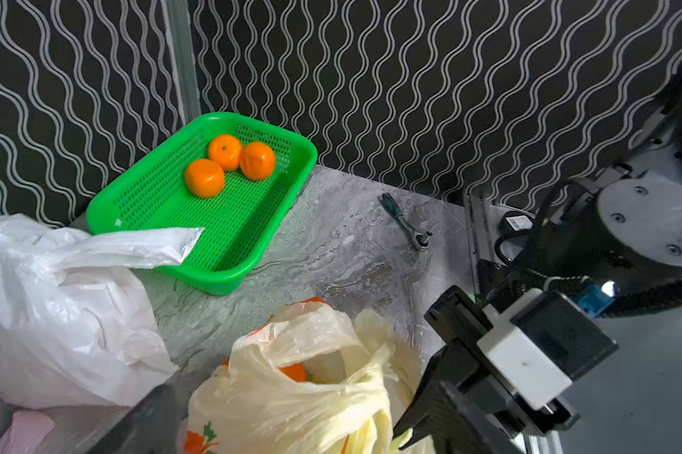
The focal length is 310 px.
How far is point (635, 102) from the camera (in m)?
0.540
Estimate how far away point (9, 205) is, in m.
0.465
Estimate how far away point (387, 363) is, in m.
0.251
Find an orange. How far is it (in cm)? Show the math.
Location: (203, 175)
Endpoints: (184, 178), (224, 178)
Span in the image = 224 - 184 = 40 px
Physical span: about 7.6 cm
Depth = focal length * physical span / span in the image = 310 * 7.6 / 40 = 58.9 cm
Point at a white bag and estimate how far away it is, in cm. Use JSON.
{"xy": [63, 342], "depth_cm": 27.8}
